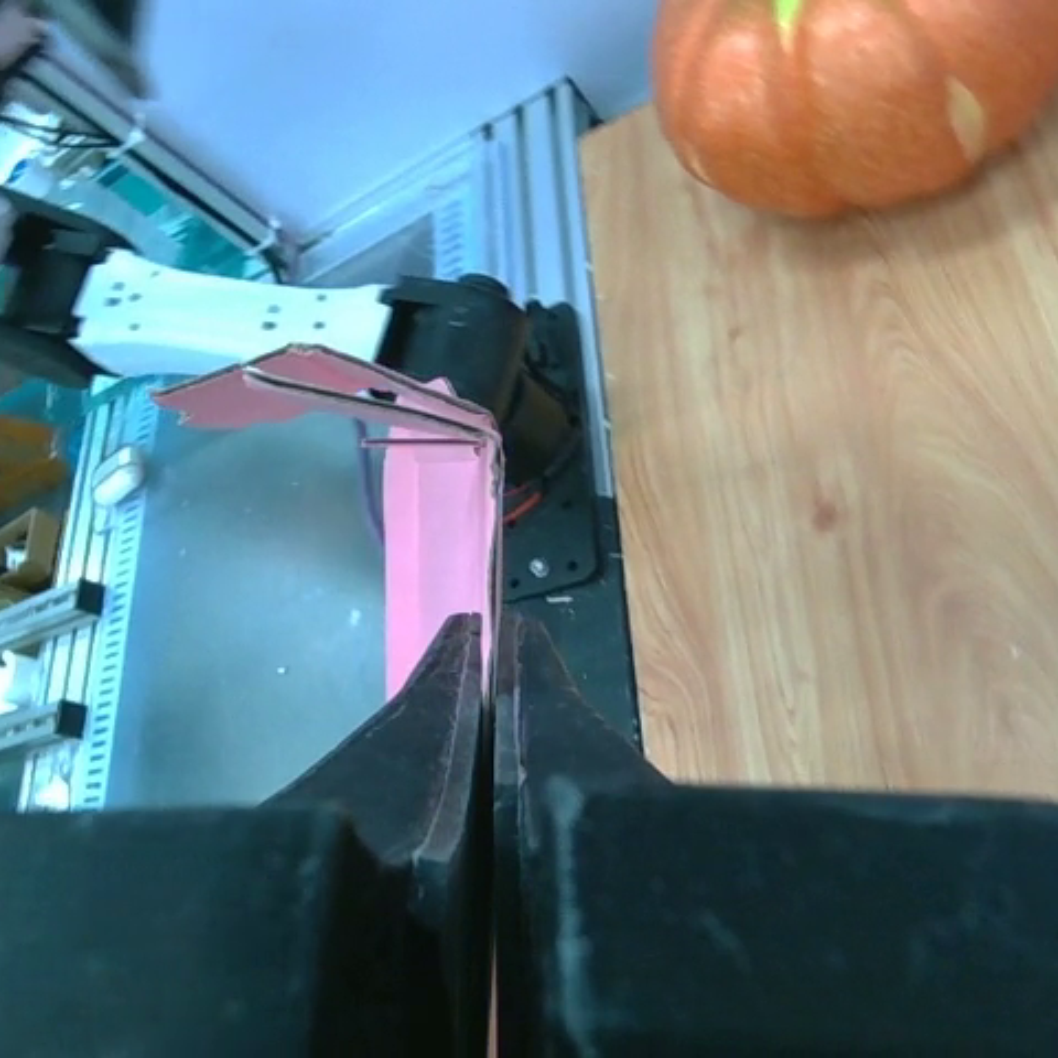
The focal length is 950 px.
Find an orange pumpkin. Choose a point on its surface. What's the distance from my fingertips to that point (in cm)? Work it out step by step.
Where the fingertips would meet: pixel (450, 638), depth: about 14.9 cm
Orange pumpkin: pixel (838, 104), depth: about 42.9 cm
Forward = object depth - fingertip depth = 42.9 - 14.9 = 28.0 cm
Right of the fingertips: about 16.6 cm
Down from the fingertips: about -20.9 cm
Distance = sqrt(forward^2 + right^2 + down^2) = sqrt(28.0^2 + 16.6^2 + (-20.9)^2) = 38.7 cm
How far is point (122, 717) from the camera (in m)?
0.772
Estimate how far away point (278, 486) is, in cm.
75.4
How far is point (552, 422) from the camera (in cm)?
55.5
